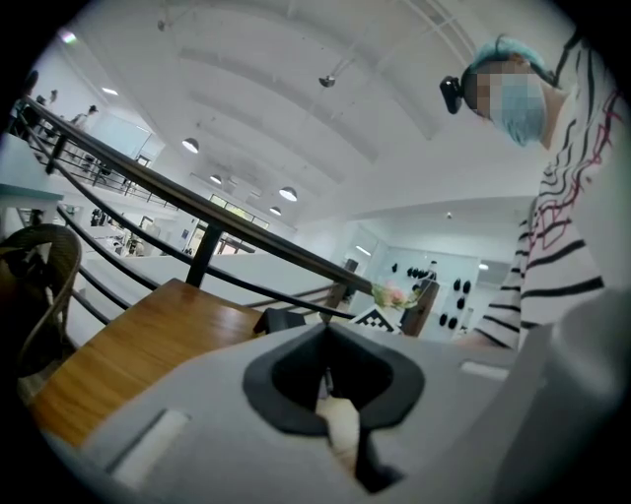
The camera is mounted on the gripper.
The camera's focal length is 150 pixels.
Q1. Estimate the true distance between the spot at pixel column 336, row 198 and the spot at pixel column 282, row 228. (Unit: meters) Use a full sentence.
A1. The 3D distance between the spot at pixel column 336, row 198 and the spot at pixel column 282, row 228 comes to 3.25 metres.

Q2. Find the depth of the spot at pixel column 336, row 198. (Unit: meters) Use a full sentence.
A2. The depth of the spot at pixel column 336, row 198 is 4.59 metres.

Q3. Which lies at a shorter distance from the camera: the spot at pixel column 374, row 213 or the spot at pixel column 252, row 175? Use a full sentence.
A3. Of the spot at pixel column 374, row 213 and the spot at pixel column 252, row 175, nearest the camera position is the spot at pixel column 374, row 213.

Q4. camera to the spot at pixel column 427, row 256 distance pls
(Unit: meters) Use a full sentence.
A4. Relative to the camera, the spot at pixel column 427, row 256 sits at a depth of 4.12 metres.

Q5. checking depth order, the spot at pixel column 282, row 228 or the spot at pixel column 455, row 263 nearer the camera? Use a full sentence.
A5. Comparing how far the spot at pixel column 282, row 228 and the spot at pixel column 455, row 263 are from the camera, the nearer is the spot at pixel column 455, row 263.

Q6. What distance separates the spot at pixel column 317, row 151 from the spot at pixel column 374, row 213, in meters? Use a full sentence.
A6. The Euclidean distance from the spot at pixel column 317, row 151 to the spot at pixel column 374, row 213 measures 2.75 metres.

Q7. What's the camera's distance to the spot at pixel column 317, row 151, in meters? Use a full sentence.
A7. The camera sees the spot at pixel column 317, row 151 at a depth of 4.05 metres.

